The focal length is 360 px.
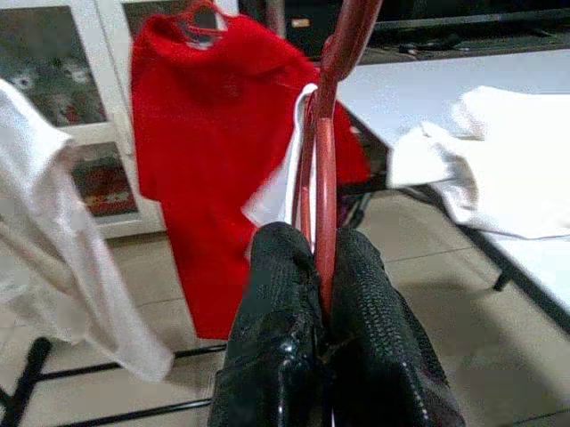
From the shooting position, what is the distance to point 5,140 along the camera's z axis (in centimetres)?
41.2

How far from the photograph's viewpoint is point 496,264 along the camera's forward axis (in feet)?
0.861

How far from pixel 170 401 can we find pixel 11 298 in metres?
0.487

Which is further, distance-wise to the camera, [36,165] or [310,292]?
[36,165]

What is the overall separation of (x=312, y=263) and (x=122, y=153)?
1102 mm

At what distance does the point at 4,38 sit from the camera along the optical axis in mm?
898

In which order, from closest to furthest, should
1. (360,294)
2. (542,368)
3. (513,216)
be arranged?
(360,294)
(513,216)
(542,368)

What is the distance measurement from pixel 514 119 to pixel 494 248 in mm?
127

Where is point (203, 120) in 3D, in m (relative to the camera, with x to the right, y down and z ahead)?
(-0.123, -0.137, 0.538)

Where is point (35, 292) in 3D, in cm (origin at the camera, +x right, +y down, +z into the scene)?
(-36.7, 11.9, 52.2)

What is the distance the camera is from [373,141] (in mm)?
402

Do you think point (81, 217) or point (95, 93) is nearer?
point (81, 217)

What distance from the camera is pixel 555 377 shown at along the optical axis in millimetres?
869

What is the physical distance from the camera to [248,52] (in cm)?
42.3

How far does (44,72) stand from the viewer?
96.3 centimetres

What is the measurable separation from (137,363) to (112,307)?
143 millimetres

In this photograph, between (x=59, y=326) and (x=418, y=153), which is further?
(x=59, y=326)

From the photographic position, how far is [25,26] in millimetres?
881

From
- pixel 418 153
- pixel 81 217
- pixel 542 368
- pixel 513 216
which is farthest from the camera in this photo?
pixel 542 368

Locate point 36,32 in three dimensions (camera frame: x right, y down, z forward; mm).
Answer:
(-626, -452, 898)

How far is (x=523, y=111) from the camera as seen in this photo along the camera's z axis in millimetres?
310

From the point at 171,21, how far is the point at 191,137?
16.3 centimetres

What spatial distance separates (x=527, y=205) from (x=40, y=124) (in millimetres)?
472
